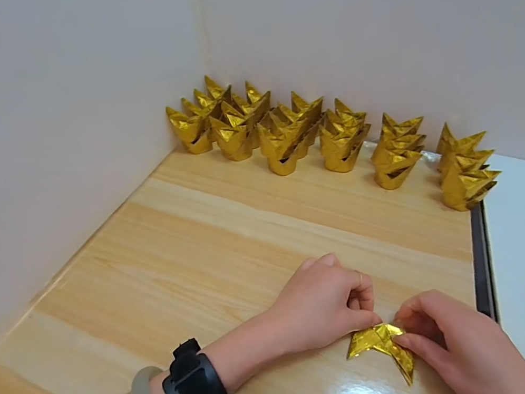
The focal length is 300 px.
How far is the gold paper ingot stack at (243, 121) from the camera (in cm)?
47.7
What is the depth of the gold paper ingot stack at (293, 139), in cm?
47.5
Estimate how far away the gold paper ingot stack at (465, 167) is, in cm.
41.8
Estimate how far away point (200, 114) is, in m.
0.466
